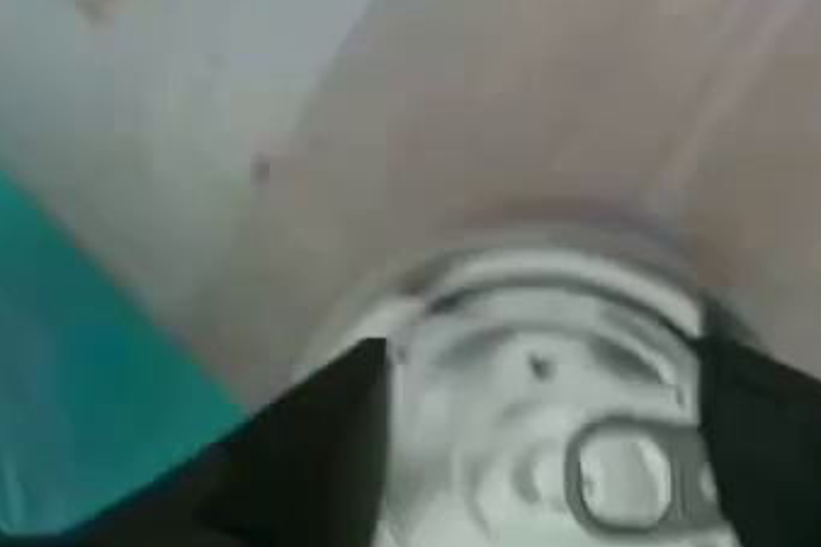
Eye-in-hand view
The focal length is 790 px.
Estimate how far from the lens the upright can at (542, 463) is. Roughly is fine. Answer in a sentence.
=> Seen from the camera, the upright can at (542, 463) lies at a depth of 7 inches.
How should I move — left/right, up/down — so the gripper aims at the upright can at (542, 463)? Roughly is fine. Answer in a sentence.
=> To line the gripper up with the upright can at (542, 463), it should move 0 inches right and 2 inches down.
